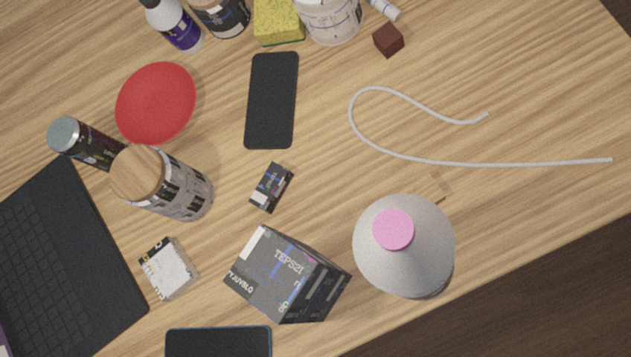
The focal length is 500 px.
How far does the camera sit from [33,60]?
0.915 metres

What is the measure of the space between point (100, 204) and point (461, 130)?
562 millimetres

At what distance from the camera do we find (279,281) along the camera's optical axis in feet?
1.648

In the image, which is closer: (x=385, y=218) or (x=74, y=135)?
(x=385, y=218)

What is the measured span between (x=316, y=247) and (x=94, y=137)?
351 millimetres

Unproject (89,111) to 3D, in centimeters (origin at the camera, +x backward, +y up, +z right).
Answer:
(-85.3, 11.3, -38.2)

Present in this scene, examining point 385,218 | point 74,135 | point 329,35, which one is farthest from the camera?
point 329,35

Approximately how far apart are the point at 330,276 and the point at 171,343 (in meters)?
0.283

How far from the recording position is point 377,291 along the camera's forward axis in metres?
0.658

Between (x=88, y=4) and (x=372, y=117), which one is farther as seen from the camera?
(x=88, y=4)

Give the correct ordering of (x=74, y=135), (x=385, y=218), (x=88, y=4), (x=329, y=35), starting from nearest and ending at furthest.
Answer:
(x=385, y=218) < (x=74, y=135) < (x=329, y=35) < (x=88, y=4)

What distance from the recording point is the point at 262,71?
77.7 cm

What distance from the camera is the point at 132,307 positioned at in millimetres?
728

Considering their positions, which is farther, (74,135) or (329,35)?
(329,35)

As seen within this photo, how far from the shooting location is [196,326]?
27.89 inches

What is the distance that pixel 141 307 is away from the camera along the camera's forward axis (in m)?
0.724

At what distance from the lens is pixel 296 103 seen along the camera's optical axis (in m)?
0.757

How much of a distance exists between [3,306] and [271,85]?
21.22 inches

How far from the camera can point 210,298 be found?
71.4cm

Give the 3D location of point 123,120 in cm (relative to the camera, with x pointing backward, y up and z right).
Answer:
(-80.6, 9.2, -30.6)

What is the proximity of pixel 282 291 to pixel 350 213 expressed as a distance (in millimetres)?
220

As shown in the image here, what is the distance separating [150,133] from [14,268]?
302 mm

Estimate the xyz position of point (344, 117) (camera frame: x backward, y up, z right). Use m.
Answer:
(-0.732, 0.089, 0.042)
